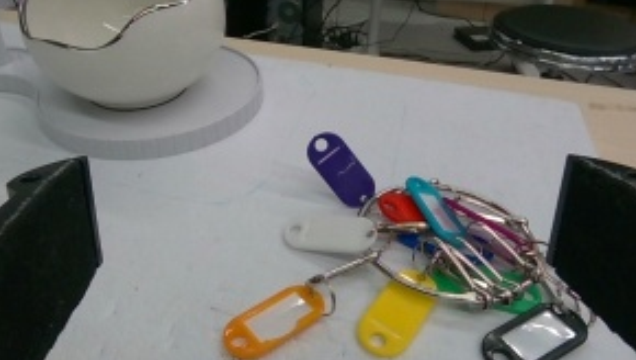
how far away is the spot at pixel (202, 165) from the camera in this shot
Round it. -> Around 29 cm.
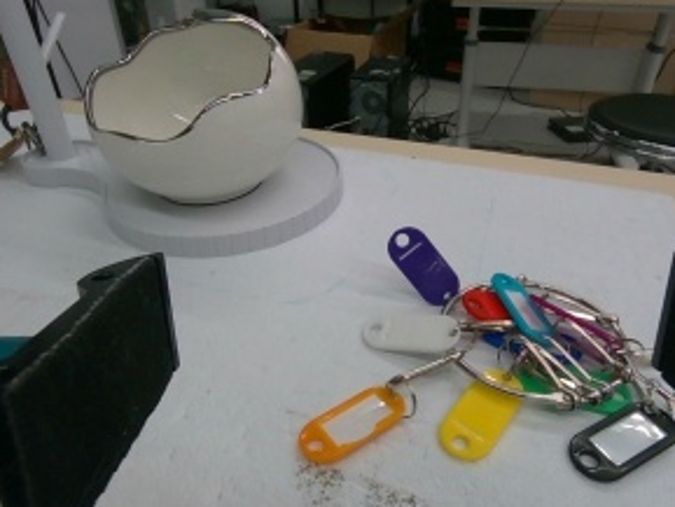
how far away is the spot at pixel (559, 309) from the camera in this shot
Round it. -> Around 24 cm.
